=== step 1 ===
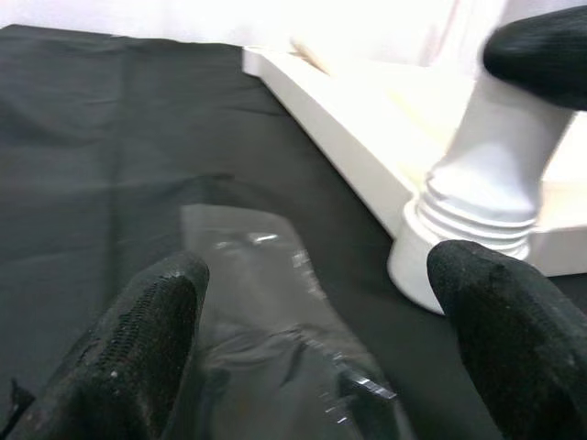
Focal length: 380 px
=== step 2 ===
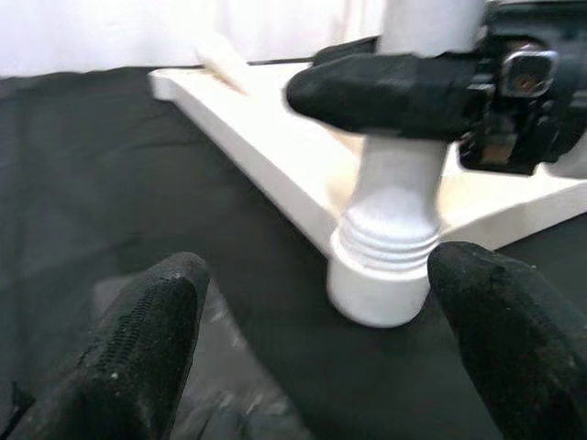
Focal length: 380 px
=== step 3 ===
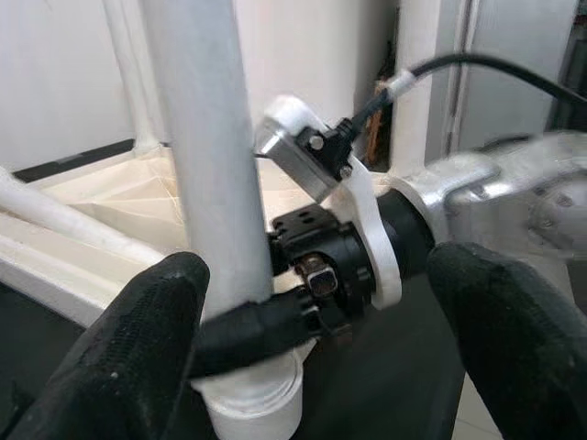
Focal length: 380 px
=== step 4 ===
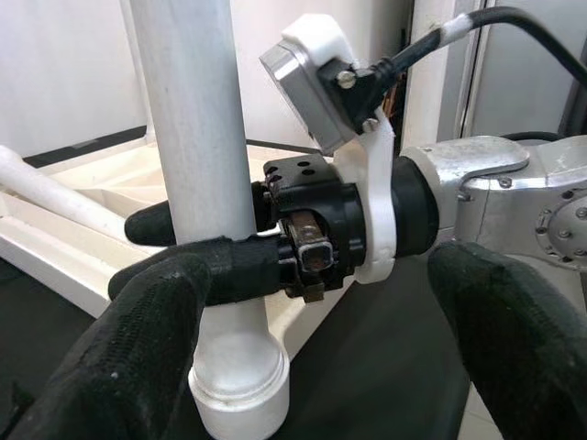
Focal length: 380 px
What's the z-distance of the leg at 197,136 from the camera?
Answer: 0.141 m
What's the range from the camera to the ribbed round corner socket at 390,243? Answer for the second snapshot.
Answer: 0.172 m
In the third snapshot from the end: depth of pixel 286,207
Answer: 0.274 m
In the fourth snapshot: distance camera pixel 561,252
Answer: 0.173 m
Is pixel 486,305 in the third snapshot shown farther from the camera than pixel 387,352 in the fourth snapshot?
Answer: no
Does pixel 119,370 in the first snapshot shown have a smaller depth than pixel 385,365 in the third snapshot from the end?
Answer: yes
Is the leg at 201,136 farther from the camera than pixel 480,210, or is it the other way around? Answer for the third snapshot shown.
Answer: pixel 480,210
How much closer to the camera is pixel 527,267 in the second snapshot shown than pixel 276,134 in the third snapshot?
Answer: 0.081 m
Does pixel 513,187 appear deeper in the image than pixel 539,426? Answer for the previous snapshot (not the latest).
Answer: yes
